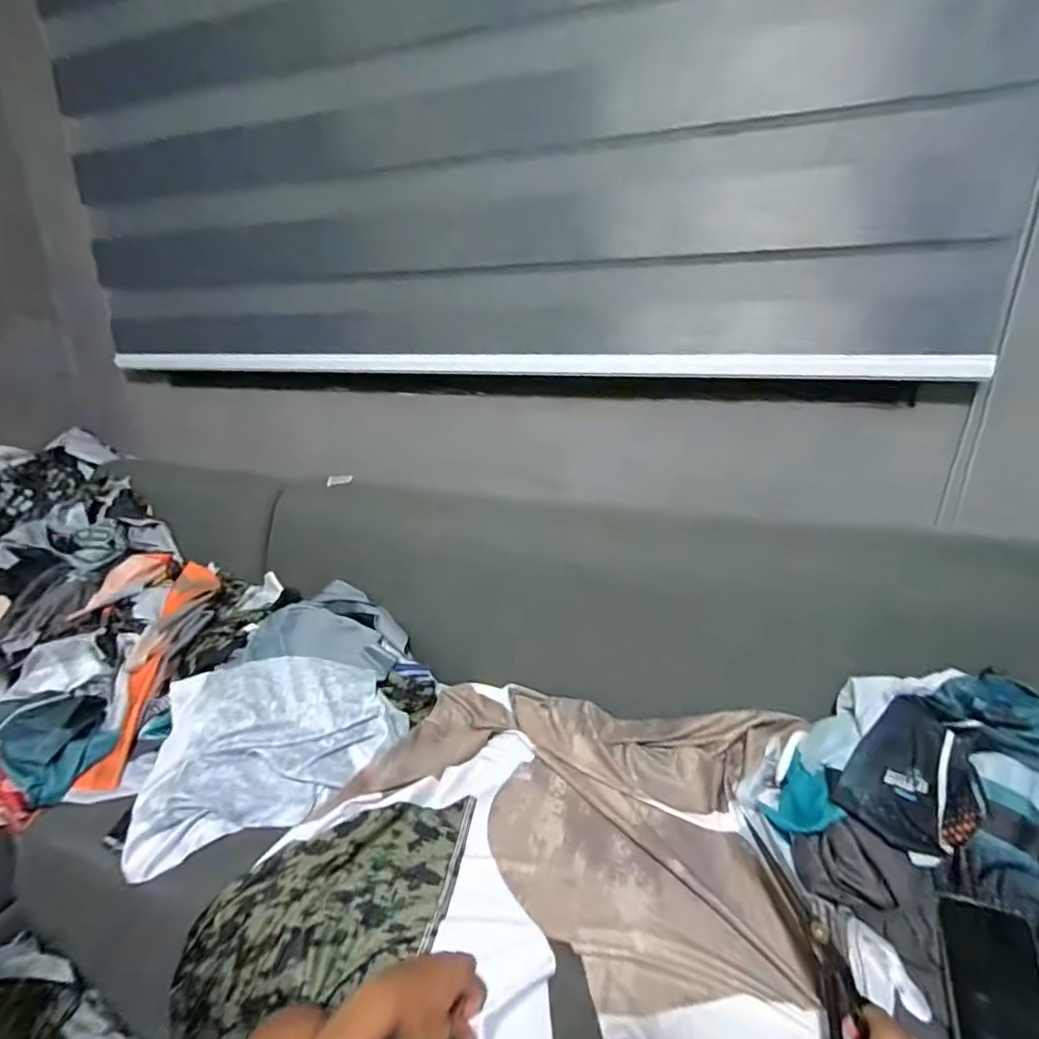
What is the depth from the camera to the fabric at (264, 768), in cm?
81.7
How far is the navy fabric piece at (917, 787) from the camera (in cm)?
62.7
